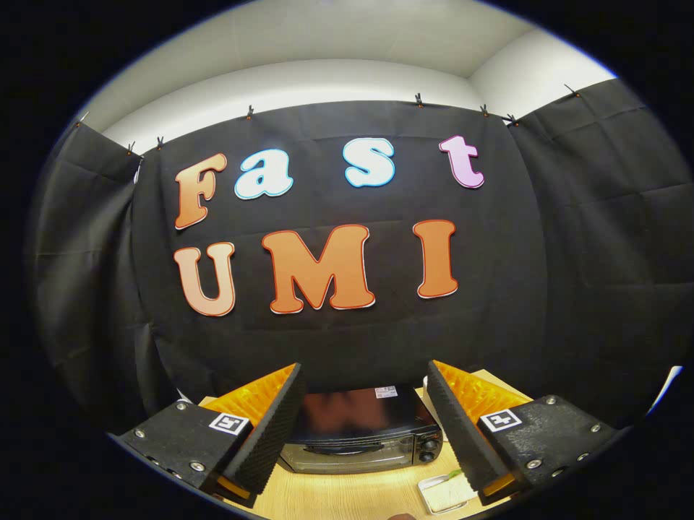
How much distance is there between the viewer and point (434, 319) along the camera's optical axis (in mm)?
749

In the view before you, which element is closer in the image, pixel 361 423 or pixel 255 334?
pixel 361 423

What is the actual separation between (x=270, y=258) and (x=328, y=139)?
530 mm

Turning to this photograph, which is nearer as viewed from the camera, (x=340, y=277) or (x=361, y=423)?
(x=361, y=423)

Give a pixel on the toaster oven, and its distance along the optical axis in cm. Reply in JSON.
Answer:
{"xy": [363, 433], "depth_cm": 30.4}

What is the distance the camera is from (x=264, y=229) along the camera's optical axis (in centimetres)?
74.4

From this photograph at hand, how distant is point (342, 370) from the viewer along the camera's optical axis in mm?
734

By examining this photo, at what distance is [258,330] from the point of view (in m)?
0.737

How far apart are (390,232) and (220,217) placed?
59.7 cm

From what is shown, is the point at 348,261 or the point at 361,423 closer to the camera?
the point at 361,423

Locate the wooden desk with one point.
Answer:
(342,498)

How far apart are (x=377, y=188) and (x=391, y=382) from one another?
30.91 inches

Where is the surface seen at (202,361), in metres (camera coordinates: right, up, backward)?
(-0.603, -0.461, -0.747)

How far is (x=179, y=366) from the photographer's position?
741mm

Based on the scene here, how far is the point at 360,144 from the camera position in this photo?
0.757 metres

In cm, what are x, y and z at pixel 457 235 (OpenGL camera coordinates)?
(38.1, 10.3, -75.8)

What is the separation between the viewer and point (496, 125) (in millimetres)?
775

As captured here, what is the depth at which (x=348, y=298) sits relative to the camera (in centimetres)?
73.9

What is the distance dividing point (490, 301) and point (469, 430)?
0.859m
